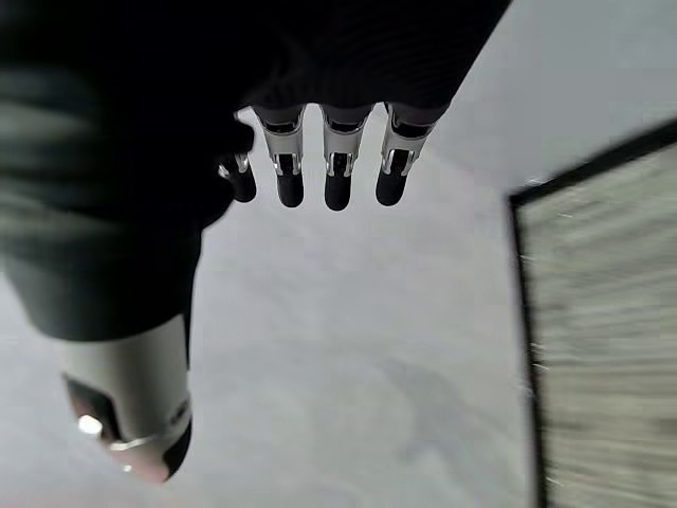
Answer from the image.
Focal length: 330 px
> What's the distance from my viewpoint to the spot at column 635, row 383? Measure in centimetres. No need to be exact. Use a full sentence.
Along the camera's viewing axis, the spot at column 635, row 383 is 60 cm out.
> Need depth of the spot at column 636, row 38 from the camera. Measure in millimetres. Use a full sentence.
From where the picture was taken, the spot at column 636, row 38 is about 457 mm away.
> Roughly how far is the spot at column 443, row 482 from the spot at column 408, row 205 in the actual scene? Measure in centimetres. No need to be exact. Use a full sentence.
A string stretched from the spot at column 443, row 482 to the spot at column 408, row 205 would measure 48 cm.
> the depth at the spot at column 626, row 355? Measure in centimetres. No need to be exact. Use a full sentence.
The z-distance from the camera to the spot at column 626, row 355 is 62 cm.
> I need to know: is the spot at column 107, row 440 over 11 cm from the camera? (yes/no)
No.
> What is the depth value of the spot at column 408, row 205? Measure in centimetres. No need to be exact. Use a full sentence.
Looking through the camera, the spot at column 408, row 205 is about 65 cm away.
